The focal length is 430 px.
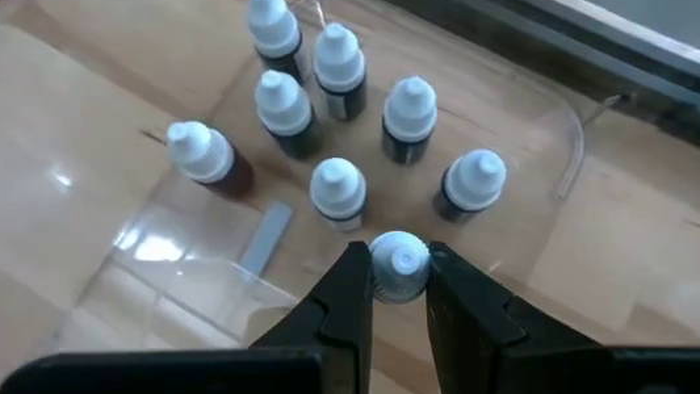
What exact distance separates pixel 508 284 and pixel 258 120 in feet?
0.400

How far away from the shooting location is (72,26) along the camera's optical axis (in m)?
0.195

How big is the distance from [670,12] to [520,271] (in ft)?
0.452

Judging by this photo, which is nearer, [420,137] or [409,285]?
[409,285]

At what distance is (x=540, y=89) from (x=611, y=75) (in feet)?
0.087

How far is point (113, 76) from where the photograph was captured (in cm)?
18.9

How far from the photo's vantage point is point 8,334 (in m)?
0.167

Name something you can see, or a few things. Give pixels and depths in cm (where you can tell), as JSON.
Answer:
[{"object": "clear plastic bin", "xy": [564, 158]}, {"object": "small white-capped food coloring bottle", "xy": [398, 264], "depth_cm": 9.4}]

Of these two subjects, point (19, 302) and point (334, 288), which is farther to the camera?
point (19, 302)

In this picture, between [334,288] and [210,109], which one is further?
[210,109]

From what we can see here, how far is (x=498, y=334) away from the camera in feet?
0.202

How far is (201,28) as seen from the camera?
7.55 inches

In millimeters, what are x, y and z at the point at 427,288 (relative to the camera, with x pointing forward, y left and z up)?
(94, -17, -20)

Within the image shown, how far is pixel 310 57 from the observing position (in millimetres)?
184

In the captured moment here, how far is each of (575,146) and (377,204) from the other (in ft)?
0.282

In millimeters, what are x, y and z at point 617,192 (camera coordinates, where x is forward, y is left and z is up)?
(169, -109, 2)

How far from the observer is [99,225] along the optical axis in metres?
0.175

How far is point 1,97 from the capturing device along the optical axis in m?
0.189
